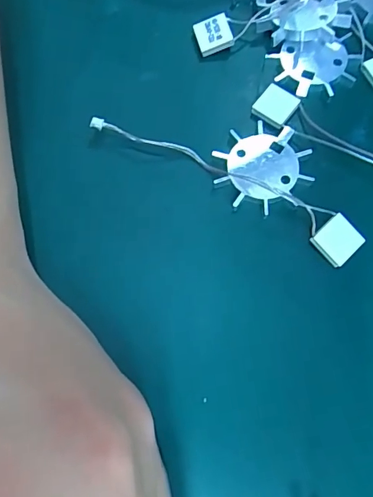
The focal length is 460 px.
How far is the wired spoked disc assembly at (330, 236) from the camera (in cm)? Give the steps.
Edge pixels: (91, 118), (345, 262)
Real span ≈ 12.0 cm
Apparent span = √((345 − 91)² + (262 − 118)²) = 292 px
Distance from the camera = focal length × real span ÷ apparent span = 460 × 12.0 ÷ 292 = 18.9 cm
